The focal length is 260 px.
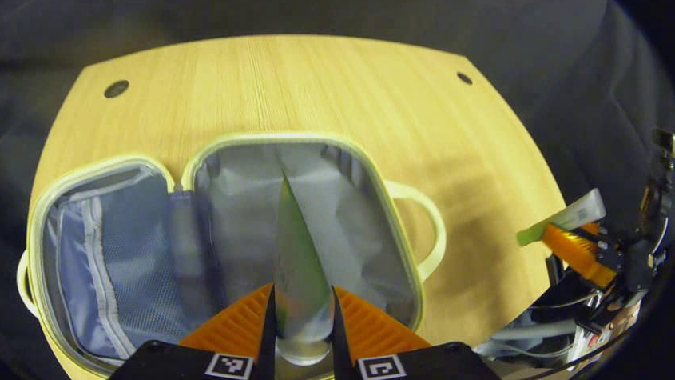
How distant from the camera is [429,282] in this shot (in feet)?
0.97

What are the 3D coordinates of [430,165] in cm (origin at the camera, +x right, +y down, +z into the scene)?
(15.5, -4.5, 40.3)

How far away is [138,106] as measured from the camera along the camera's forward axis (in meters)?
0.31

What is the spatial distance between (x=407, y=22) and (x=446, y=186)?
0.45 meters

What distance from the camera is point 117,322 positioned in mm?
151

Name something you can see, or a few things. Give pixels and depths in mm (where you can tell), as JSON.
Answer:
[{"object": "green-and-white plastic tube", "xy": [296, 265]}, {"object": "open pale-yellow fabric suitcase", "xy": [224, 240], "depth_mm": 262}, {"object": "wooden worktop", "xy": [311, 89], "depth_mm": 425}]

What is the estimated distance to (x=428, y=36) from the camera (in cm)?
50.2

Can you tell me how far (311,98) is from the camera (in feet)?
1.36

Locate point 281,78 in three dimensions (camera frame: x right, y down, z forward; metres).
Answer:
(-0.098, -0.231, 0.420)

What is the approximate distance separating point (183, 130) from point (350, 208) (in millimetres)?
268

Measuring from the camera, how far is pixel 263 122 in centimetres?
36.3

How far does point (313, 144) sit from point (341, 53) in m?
0.37

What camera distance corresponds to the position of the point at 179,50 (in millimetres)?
391

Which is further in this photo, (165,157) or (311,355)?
(165,157)

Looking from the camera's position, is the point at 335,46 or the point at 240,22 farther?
the point at 335,46

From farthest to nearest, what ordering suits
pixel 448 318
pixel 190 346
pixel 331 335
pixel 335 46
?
1. pixel 335 46
2. pixel 448 318
3. pixel 331 335
4. pixel 190 346

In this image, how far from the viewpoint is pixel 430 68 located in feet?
1.92

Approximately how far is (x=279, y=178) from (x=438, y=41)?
1.876 feet
